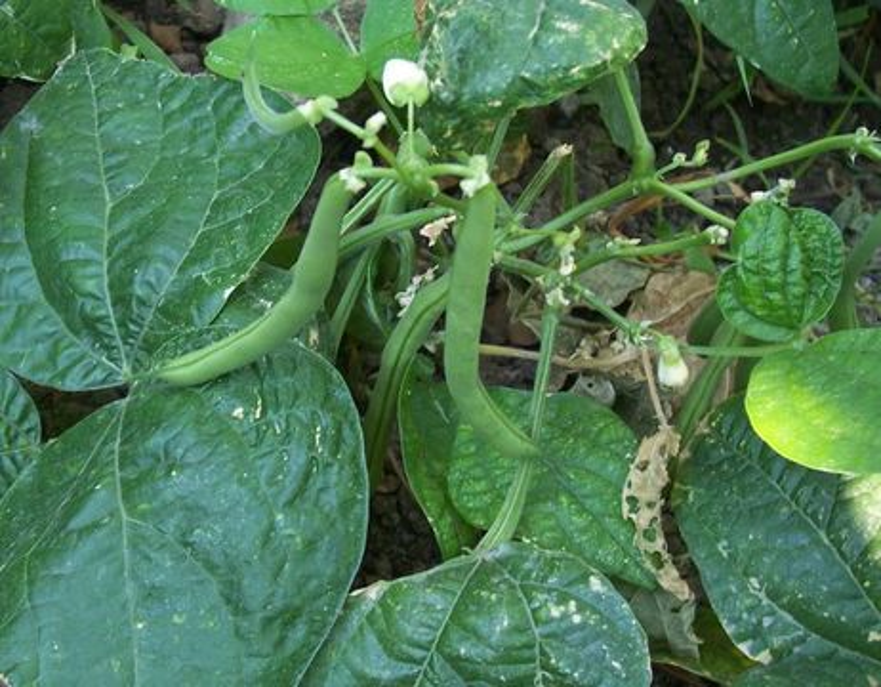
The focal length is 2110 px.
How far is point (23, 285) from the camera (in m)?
0.861
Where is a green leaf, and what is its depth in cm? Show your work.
Location: (559, 483)
Edges: (460, 424), (653, 575)
Size in pixels = sqrt((653 - 460)**2 + (575 - 424)**2) = 245 px
Actual size ~ 10.1 cm
Depth = focal length * actual size / size in pixels = 2110 * 10.1 / 245 = 87.0 cm
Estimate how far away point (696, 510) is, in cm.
87.2
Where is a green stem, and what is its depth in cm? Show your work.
Location: (527, 464)
Edges: (498, 544), (557, 312)
Size in pixels = sqrt((557 - 498)**2 + (544 - 312)**2) = 239 px
Actual size ~ 9.7 cm
Depth = focal length * actual size / size in pixels = 2110 * 9.7 / 239 = 85.6 cm
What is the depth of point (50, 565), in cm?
80.5
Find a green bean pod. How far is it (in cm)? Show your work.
Location: (470, 329)
Edges: (475, 193), (491, 445)
Size in pixels = sqrt((491 - 475)**2 + (445 - 193)**2) = 253 px
Actual size ~ 8.9 cm
Depth = focal length * actual size / size in pixels = 2110 * 8.9 / 253 = 74.2 cm
